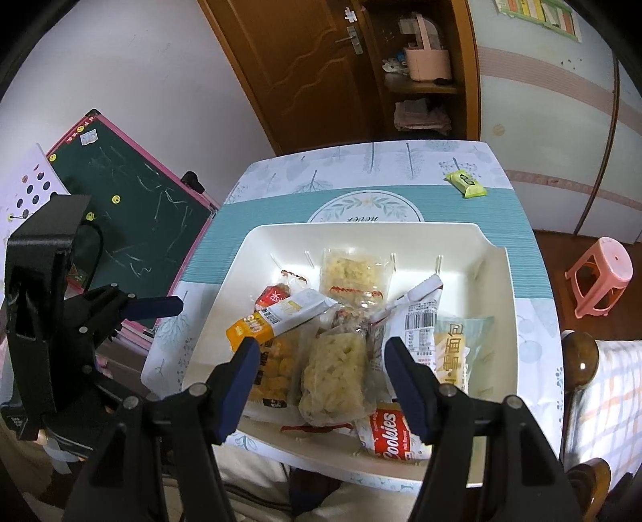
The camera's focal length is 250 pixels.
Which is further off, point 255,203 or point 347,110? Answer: point 347,110
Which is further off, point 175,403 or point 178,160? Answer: point 178,160
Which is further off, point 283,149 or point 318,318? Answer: point 283,149
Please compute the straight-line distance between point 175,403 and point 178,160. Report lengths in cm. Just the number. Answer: 123
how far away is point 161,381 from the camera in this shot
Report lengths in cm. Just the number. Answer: 33
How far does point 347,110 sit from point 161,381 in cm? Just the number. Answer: 163
